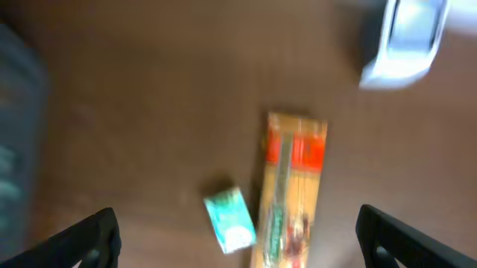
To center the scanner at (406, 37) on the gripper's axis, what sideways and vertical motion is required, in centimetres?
Right: 23.1 centimetres, up: 4.7 centimetres
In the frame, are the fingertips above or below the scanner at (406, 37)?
Below
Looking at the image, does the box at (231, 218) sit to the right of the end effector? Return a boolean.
False
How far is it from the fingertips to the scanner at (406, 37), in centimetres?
37.1 centimetres
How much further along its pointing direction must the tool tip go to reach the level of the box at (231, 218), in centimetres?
17.4 centimetres
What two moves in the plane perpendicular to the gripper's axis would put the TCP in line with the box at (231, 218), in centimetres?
Left: 1.0 centimetres, down: 17.4 centimetres
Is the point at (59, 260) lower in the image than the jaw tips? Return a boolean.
True
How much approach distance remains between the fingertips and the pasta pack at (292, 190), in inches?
7.7 inches
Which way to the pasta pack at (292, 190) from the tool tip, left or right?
Right
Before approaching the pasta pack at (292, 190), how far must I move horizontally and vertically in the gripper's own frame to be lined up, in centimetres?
Right: 7.4 centimetres, down: 14.3 centimetres
